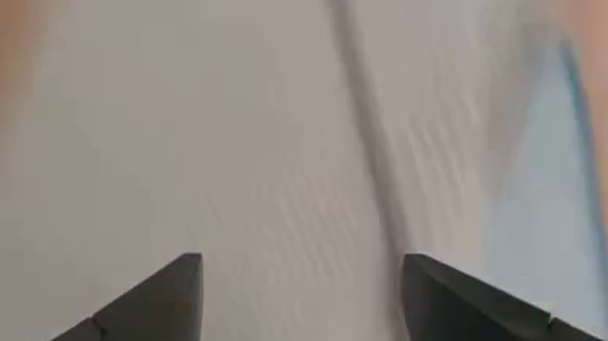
the grey towel at [219, 134] sideways distance from gripper - left by 2.3cm
remaining stroke from fingertips to the grey towel at [219, 134] - 7.5cm
